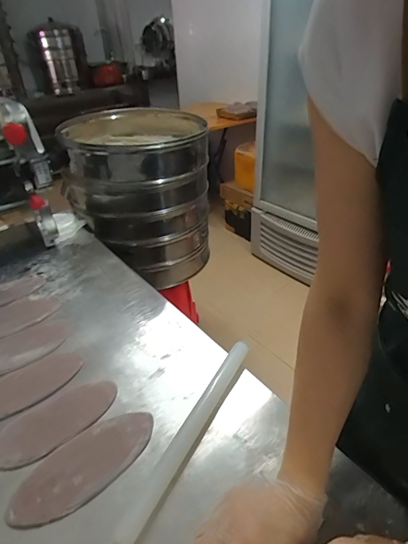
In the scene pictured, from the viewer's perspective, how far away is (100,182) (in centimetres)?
113.7

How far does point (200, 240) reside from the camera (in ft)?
4.396

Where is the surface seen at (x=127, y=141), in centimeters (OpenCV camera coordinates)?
(-28.0, -47.5, 132.6)

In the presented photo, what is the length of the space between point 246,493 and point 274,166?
1.751 metres

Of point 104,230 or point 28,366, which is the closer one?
point 28,366

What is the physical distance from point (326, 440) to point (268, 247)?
187.1cm

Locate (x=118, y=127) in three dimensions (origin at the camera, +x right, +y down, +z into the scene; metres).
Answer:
(-0.312, -0.523, 1.320)

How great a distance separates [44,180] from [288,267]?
158.7cm

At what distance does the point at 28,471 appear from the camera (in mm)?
473

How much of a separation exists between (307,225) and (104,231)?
4.371ft

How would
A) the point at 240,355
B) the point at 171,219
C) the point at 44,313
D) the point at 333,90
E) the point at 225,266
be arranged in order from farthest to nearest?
the point at 225,266 → the point at 171,219 → the point at 44,313 → the point at 240,355 → the point at 333,90

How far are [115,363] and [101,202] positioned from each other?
66.0 cm

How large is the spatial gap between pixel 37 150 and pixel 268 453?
777 millimetres

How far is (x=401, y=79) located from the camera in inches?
8.85

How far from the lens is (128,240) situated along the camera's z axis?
3.853 feet

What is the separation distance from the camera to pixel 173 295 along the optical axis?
4.550ft

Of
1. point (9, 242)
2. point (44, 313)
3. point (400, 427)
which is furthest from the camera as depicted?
point (9, 242)

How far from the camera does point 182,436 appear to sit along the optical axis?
0.494m

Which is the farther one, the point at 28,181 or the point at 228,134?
the point at 228,134

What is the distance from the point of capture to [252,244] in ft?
7.311

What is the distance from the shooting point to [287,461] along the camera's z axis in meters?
0.367

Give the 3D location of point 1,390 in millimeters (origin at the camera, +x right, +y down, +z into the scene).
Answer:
(-325, 190, 583)
